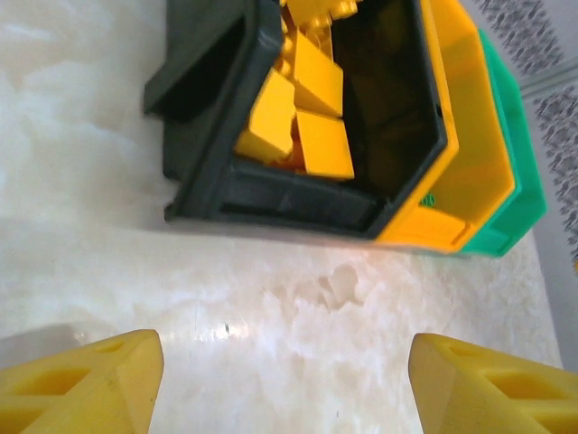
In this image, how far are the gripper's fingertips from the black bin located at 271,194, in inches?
It's 2.3 in.
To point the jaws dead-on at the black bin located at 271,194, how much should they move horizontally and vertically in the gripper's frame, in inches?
Move 0.2 in left and 0.9 in up.
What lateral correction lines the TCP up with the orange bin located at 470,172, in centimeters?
That's 14.0 cm right.
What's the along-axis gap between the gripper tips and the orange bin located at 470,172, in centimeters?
18.9 cm more.
